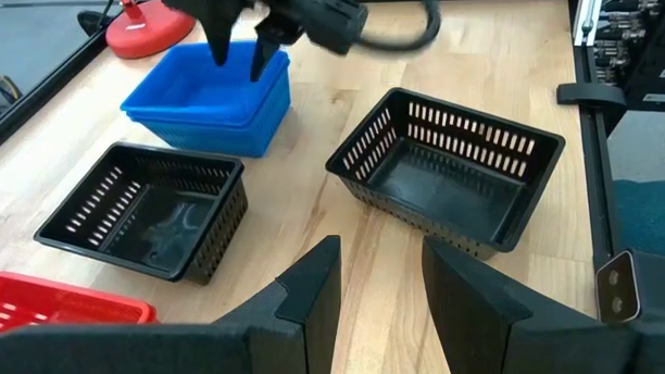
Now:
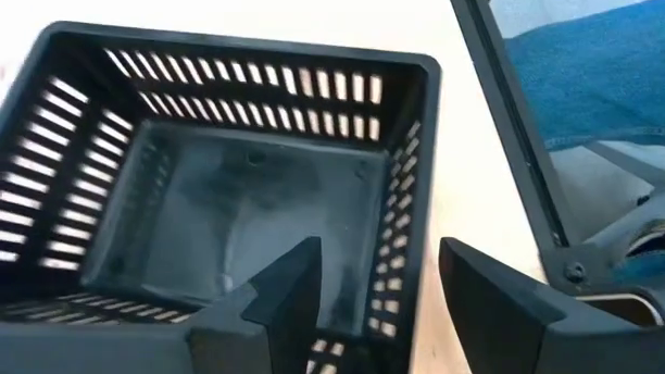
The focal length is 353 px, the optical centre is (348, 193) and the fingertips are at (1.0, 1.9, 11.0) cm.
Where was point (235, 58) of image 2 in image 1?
[468, 117]
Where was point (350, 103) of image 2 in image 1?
[514, 152]
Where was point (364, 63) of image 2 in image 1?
[529, 133]
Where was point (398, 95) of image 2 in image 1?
[540, 153]
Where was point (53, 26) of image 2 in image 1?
[395, 88]
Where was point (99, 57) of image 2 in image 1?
[404, 104]
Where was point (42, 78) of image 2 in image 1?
[383, 108]
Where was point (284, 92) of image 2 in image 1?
[483, 139]
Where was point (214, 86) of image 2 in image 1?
[449, 129]
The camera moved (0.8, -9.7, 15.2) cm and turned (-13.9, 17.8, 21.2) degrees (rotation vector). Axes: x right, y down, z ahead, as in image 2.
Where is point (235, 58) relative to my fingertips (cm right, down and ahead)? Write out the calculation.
Match in image 1: (468, 117)
Lens distortion: small
Corrected for the turn = (468, 117) rotated by (13.9, -17.8, -21.2) degrees = (308, 6)
Disparity in x = 308 - 235 = 73 px
Pixels from centre = 308 - 348 = -40 px
Depth = (focal length * move right - pixels from centre * move ahead) / disparity = (353 * 0.8 - (-40) * 15.2) / 73 = (282.4 - (-608)) / 73 = 890.4 / 73 = 12.2 cm
Right of the camera = (x - centre x) * depth / focal length = (235 - 348) * 12.2 / 353 = -3.9 cm
Down from the camera = (y - centre y) * depth / focal length = (58 - 193) * 12.2 / 353 = -4.7 cm
Offset = (right, down, depth) - fingertips = (-3.9, -4.7, 12.2) - (1.0, 1.9, 11.0) = (-4.9, -6.6, 1.2) cm
Would the fingertips close on that exact spot? no
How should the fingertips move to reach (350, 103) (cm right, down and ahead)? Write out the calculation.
Match in image 1: (514, 152)
Lens distortion: small
Corrected for the turn = (514, 152) rotated by (13.9, -17.8, -21.2) degrees = (362, 31)
Disparity in y = 31 - 103 = -72 px
Pixels from centre = 31 - 193 = -162 px
Depth = (focal length * move down - pixels from centre * move ahead) / disparity = (353 * (-9.7) - (-162) * 15.2) / (-72) = (-3424.1 - (-2462.4)) / (-72) = -961.7 / (-72) = 13.4 cm
Right of the camera = (x - centre x) * depth / focal length = (350 - 348) * 13.4 / 353 = 0.1 cm
Down from the camera = (y - centre y) * depth / focal length = (103 - 193) * 13.4 / 353 = -3.4 cm
Offset = (right, down, depth) - fingertips = (0.1, -3.4, 13.4) - (1.0, 1.9, 11.0) = (-0.9, -5.3, 2.4) cm
Would the fingertips close on that exact spot? no
